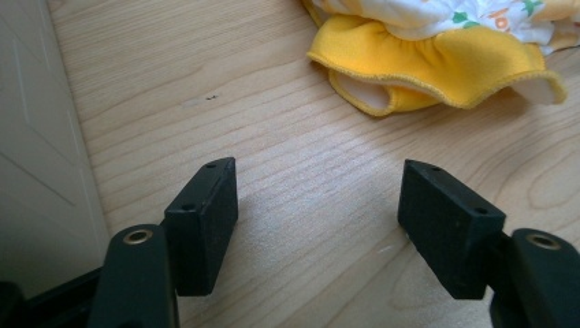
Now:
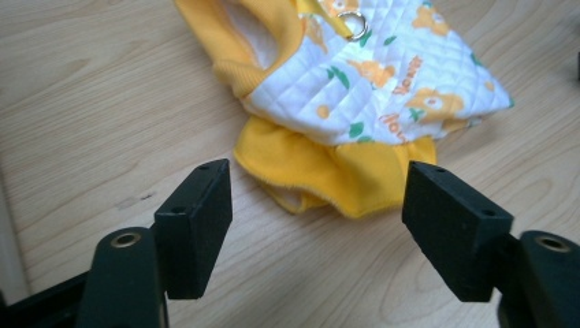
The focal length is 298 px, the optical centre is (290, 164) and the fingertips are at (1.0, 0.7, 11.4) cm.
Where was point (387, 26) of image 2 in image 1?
out of view
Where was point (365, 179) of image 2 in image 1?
[478, 59]
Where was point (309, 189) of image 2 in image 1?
[406, 77]
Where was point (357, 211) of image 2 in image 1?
[467, 98]
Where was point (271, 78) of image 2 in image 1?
out of view
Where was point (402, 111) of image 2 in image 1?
[512, 5]
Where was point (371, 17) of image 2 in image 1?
out of view
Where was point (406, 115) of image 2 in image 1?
[519, 7]
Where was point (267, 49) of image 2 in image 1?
out of view
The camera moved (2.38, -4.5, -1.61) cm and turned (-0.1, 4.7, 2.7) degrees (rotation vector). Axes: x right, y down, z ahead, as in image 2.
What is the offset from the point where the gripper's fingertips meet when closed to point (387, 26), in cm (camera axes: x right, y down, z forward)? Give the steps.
Same point in image 1: out of view, so can't triangulate
Depth ≈ 18.8 cm
Right of the camera = (x - centre x) * depth / focal length = (387 - 290) * 18.8 / 298 = 6.1 cm
Down from the camera = (y - centre y) * depth / focal length = (26 - 164) * 18.8 / 298 = -8.7 cm
Offset = (right, down, depth) - fingertips = (6.1, -8.7, 18.8) - (1.0, 0.7, 11.4) = (5.1, -9.4, 7.4) cm
Between the fingers? no
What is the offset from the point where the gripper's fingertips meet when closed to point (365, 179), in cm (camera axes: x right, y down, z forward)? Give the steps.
Same point in image 1: (478, 59)
Lens distortion: small
Without the rotation = (478, 59) rotated by (0.1, -4.7, -2.7) degrees = (441, 55)
Parallax in y = 55 - 179 = -124 px
Pixels from centre = 55 - 164 = -109 px
Depth = (focal length * move down - pixels from centre * move ahead) / parallax = (298 * (-4.5) - (-109) * (-1.61)) / (-124) = (-1341 - 175.49) / (-124) = -1516.49 / (-124) = 12.2 cm
Right of the camera = (x - centre x) * depth / focal length = (365 - 290) * 12.2 / 298 = 3.1 cm
Down from the camera = (y - centre y) * depth / focal length = (179 - 164) * 12.2 / 298 = 0.6 cm
Offset = (right, down, depth) - fingertips = (3.1, 0.6, 12.2) - (1.0, 0.7, 11.4) = (2.1, -0.1, 0.8) cm
Between the fingers? maybe
